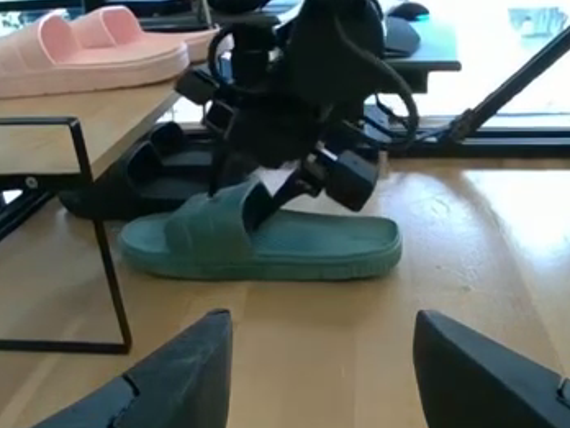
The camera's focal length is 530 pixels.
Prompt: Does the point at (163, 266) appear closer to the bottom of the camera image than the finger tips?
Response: No.

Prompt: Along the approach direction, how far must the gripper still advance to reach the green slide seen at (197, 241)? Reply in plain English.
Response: The axial distance from the jaws to the green slide seen at (197, 241) is 34.6 centimetres.

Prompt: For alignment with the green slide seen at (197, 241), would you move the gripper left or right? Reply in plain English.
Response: To grasp the green slide seen at (197, 241), the jaws have to slide left.

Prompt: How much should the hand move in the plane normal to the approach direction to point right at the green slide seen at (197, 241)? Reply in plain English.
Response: The alignment correction needed for the green slide seen at (197, 241) in the tool frame is 8.2 centimetres to the left and 10.2 centimetres down.

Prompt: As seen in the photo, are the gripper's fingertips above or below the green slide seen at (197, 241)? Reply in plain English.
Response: In the photo, the gripper's fingertips are below the green slide seen at (197, 241).

